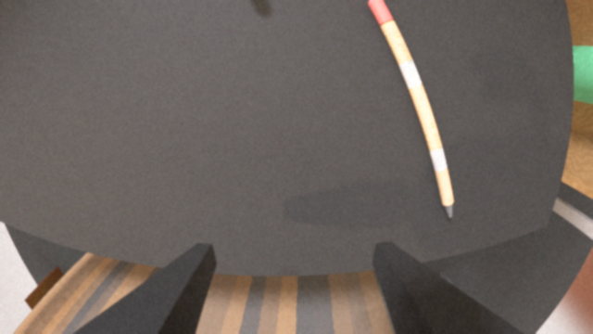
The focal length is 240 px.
**to point at the pen how must the gripper move in left right and up down
(Unit: centimetres) Return JSON. Use signs: + is right and down.**
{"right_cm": 6.3, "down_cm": -6.7}

**For the spot at (528, 74), what's the left/right correction for the gripper in centimetres? Return JSON. Use signs: + is right.**
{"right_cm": 16.7}

**how do i move the hand so it points straight at the spot at (290, 150), left/right and up/down
(Unit: centimetres) Return JSON. Count right and down as positive.**
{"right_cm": -0.2, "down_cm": -3.7}

